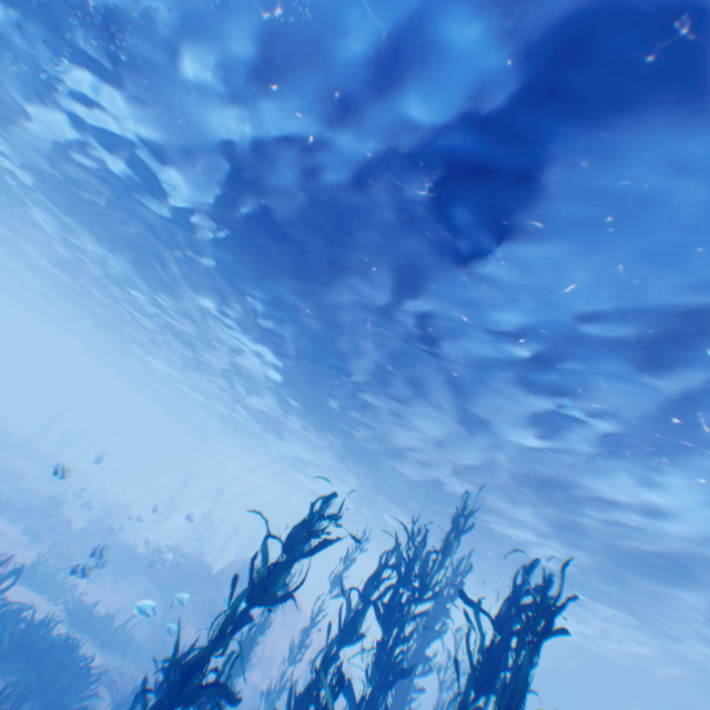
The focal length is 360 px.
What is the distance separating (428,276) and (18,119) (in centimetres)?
1667

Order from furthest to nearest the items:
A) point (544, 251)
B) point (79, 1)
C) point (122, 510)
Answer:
point (122, 510) > point (79, 1) > point (544, 251)

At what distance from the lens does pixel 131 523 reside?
3200 centimetres

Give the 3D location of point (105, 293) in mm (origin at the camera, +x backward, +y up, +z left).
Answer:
(-24266, 4209, 17024)

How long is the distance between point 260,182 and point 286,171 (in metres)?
1.10

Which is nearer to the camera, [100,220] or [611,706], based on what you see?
[100,220]

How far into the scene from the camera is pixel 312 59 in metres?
6.36

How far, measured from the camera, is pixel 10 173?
691 inches

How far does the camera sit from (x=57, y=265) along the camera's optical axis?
84.1ft

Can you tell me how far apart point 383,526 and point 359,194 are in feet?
103

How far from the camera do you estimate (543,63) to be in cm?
485

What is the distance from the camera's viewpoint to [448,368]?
35.3 feet

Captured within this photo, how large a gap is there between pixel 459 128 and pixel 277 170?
15.0 feet

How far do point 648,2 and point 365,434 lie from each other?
16587 mm

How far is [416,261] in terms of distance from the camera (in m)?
8.44

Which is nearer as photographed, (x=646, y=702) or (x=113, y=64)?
(x=113, y=64)

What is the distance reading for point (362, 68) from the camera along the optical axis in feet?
19.8

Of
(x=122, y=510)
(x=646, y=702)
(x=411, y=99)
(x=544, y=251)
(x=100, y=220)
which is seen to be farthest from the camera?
(x=122, y=510)

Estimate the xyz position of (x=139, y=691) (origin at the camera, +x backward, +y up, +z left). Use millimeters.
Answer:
(-6191, -5872, 3763)

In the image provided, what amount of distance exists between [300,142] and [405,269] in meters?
3.65

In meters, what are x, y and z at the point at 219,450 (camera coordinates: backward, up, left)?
(-55.94, -15.12, 21.41)

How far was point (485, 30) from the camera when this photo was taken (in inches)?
193

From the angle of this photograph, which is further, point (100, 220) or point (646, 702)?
point (646, 702)
